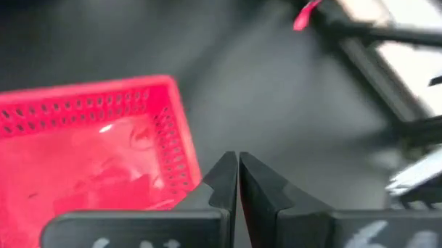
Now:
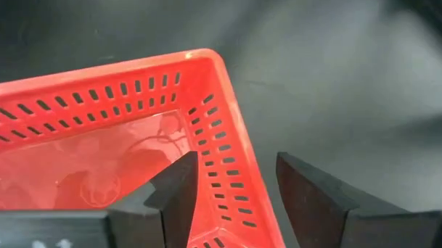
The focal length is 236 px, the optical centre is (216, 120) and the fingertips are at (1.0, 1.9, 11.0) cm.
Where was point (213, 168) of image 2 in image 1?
[170, 165]
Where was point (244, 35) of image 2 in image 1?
[202, 67]
